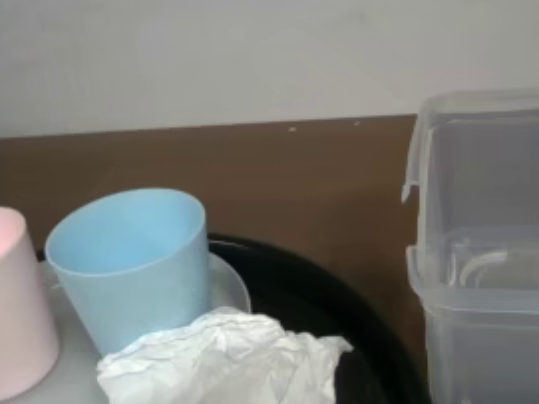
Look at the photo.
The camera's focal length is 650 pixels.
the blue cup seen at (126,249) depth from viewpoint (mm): 345
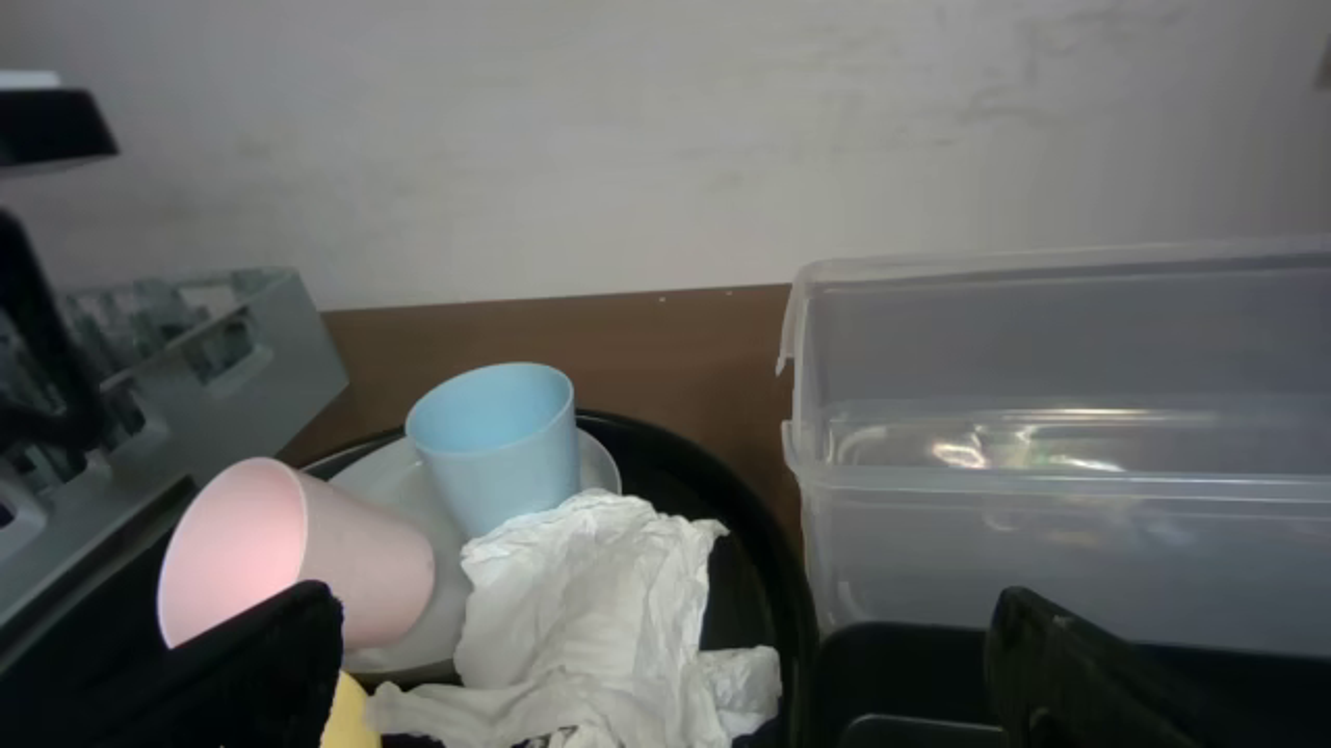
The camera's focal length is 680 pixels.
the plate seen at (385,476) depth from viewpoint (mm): 407
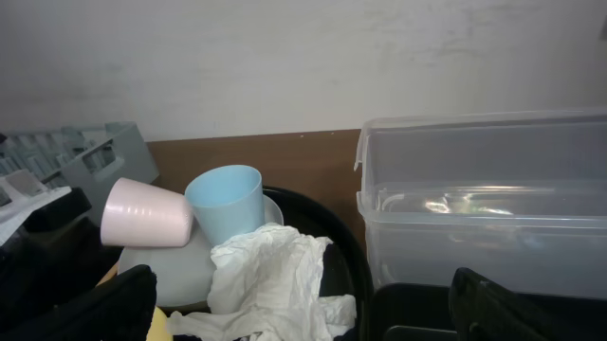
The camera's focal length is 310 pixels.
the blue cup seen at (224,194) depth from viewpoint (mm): 346
